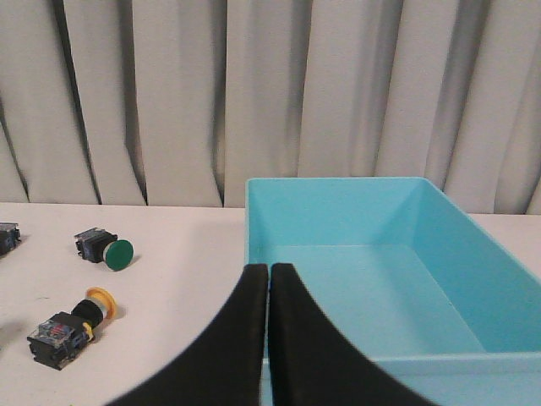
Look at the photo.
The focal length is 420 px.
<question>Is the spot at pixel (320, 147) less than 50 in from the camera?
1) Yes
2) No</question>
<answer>1) Yes</answer>
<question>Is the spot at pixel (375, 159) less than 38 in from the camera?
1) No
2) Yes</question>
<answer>2) Yes</answer>
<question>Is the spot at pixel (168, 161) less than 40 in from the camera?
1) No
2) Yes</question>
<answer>2) Yes</answer>
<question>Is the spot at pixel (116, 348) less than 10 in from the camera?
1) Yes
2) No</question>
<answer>2) No</answer>
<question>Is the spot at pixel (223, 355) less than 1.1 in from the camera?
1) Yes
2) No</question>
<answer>2) No</answer>
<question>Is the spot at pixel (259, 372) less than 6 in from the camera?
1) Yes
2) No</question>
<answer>1) Yes</answer>
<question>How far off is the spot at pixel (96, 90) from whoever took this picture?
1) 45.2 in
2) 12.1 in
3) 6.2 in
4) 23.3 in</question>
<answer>4) 23.3 in</answer>
